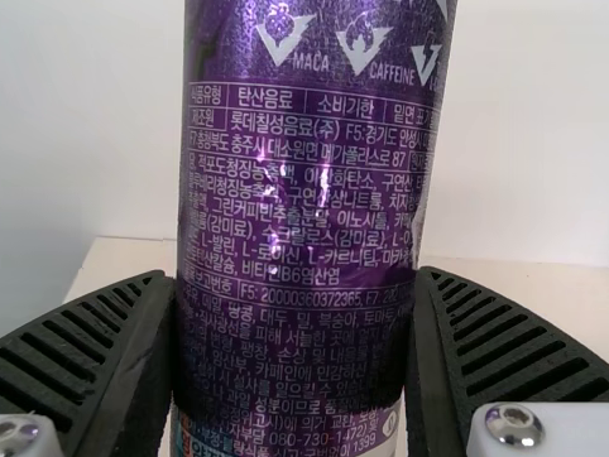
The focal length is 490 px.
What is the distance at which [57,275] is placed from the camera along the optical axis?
1.269ft

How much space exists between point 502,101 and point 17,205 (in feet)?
1.084

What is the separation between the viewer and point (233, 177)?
9.1cm

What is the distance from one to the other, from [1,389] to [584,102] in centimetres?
33.1

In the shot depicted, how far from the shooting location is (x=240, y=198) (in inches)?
3.56

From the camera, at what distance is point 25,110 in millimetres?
306

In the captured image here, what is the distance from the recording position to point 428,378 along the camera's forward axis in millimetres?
84

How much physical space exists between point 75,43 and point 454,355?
0.279m

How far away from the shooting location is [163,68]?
0.951 ft

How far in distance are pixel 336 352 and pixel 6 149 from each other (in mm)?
309

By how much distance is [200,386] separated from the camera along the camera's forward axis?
101 mm

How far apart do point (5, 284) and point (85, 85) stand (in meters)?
0.193

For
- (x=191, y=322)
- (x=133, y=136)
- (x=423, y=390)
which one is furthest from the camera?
(x=133, y=136)

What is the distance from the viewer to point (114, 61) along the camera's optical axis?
0.287m

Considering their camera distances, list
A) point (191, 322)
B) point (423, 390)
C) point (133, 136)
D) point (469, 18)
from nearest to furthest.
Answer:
point (423, 390)
point (191, 322)
point (469, 18)
point (133, 136)

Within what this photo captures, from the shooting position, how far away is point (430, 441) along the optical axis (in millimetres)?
71

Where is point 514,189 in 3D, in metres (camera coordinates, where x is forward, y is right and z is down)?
(0.339, 0.148, -0.027)

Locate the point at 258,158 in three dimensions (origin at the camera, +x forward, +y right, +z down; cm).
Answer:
(8.8, -0.8, -1.2)

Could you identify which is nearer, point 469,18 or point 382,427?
point 382,427

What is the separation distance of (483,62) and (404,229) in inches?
9.00

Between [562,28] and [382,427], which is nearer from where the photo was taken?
[382,427]

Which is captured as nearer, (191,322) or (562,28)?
(191,322)

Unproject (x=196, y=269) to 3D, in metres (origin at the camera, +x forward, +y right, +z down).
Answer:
(0.099, -0.021, 0.008)
